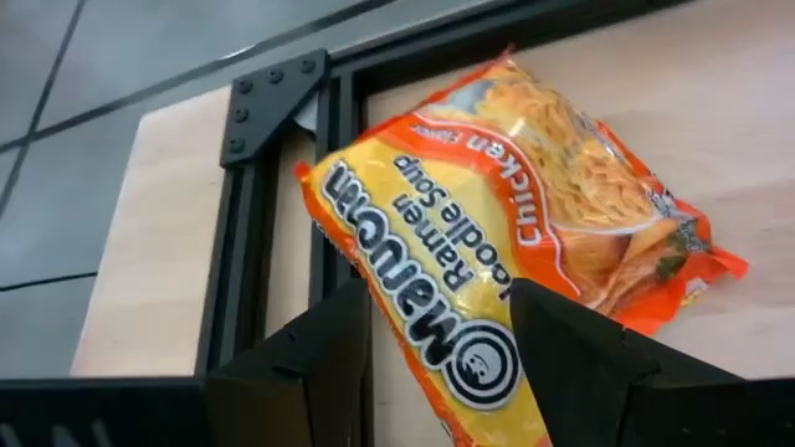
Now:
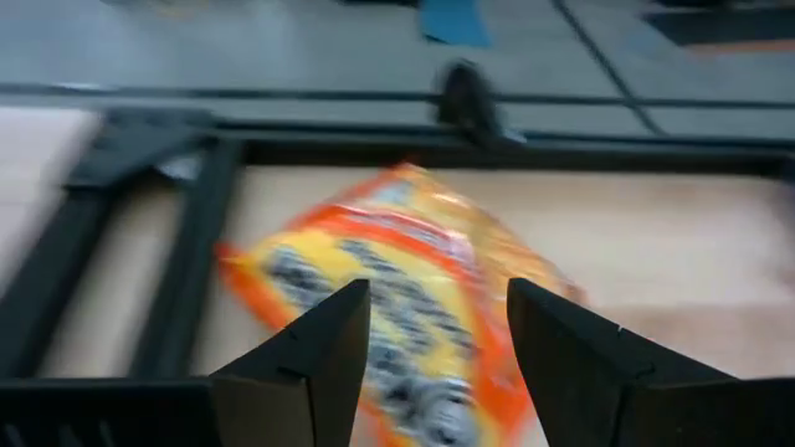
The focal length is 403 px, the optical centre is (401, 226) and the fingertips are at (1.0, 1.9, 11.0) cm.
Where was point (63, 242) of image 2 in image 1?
[241, 215]
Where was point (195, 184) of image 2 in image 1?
[317, 132]
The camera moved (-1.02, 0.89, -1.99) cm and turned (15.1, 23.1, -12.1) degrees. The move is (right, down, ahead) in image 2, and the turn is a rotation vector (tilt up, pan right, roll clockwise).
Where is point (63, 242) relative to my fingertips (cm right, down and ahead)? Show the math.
Same point in image 1: (241, 215)
Lens distortion: small
Without the rotation = (241, 215) rotated by (-15.1, -23.1, 12.1) degrees = (-8, 271)
Disparity in x = -8 − 63 = -71 px
Pixels from centre = -8 − 401 = -409 px
Depth = (focal length × move right − pixels from centre × move ahead) ÷ disparity = (403 × (-1.02) − (-409) × (-1.99)) ÷ (-71) = (-411.06 − 813.91) ÷ (-71) = -1224.97 ÷ (-71) = 17.3 cm
Right of the camera ≈ -14.7 cm
Down from the camera ≈ 0.7 cm
From the fingertips = (right, down, depth) − fingertips = (-14.7, 0.7, 17.3) − (1.0, 1.9, 11.0) = (-15.7, -1.2, 6.3) cm
Between the fingers? no
